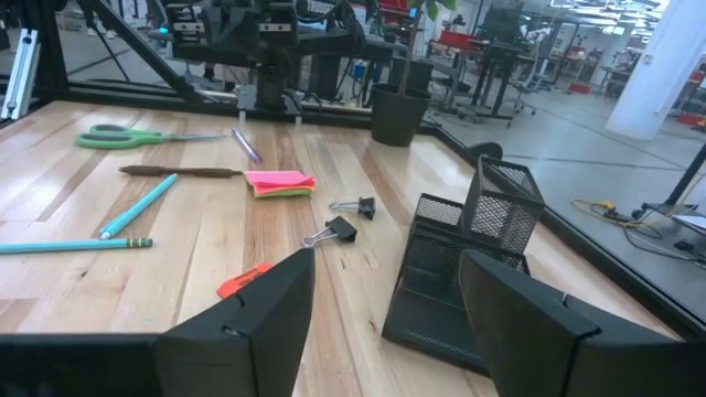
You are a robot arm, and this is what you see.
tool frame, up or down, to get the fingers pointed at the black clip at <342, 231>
down
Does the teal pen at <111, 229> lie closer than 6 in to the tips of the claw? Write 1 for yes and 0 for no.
0
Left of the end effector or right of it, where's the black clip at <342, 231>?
left
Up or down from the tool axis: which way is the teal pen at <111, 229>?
down
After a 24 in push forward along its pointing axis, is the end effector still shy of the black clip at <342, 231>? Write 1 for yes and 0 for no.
0
